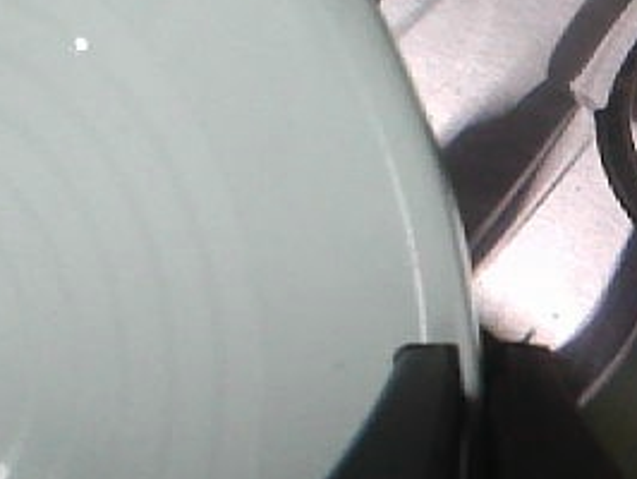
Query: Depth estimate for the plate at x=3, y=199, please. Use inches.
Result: ~6.2 inches.
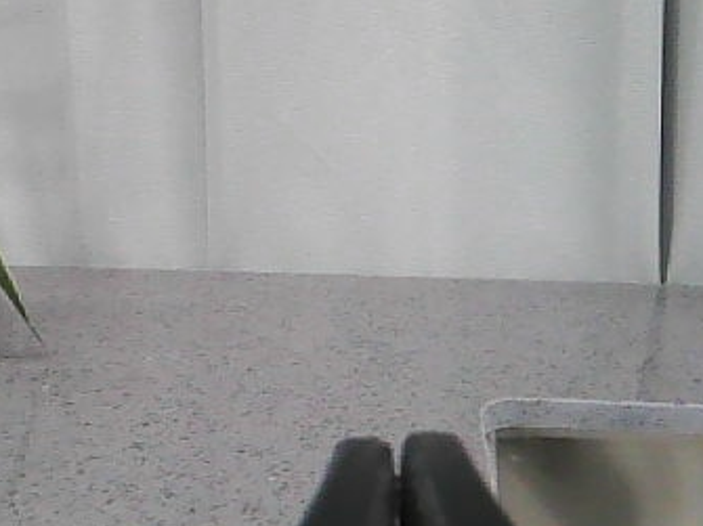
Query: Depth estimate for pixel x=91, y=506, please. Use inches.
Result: ~14.6 inches.
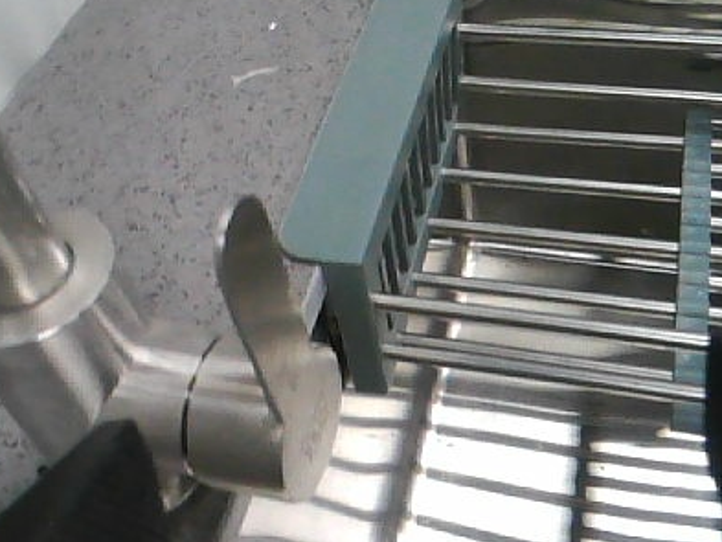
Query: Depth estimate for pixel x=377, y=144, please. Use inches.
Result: ~13.0 inches.
